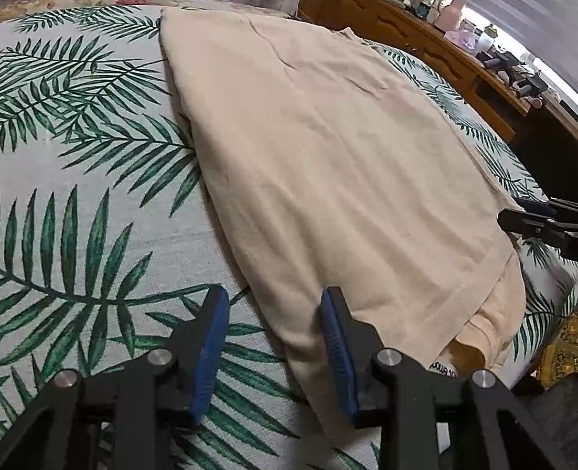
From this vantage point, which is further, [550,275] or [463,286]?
[550,275]

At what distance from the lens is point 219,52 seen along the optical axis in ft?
0.76

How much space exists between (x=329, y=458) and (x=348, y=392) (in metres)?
0.06

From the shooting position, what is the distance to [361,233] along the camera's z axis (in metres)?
0.16

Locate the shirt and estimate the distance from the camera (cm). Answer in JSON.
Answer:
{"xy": [333, 158], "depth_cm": 19.0}

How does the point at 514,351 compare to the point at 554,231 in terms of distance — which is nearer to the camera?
the point at 514,351

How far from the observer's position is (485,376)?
6.9 centimetres

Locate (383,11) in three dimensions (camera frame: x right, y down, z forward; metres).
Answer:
(0.530, -1.206, 1.397)

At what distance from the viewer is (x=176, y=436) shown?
0.301ft

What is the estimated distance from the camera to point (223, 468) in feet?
0.29

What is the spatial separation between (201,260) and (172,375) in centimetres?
6.9

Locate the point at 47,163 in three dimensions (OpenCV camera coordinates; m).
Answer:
(-0.127, -0.035, 0.132)

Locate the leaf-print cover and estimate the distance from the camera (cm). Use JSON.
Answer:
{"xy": [18, 231], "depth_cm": 10.7}

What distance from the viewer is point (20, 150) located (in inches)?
5.06

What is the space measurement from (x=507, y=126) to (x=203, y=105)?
1339 mm

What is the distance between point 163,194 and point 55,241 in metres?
0.06

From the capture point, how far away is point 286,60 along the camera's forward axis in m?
0.26

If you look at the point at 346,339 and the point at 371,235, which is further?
the point at 371,235

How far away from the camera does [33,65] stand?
16.9 centimetres
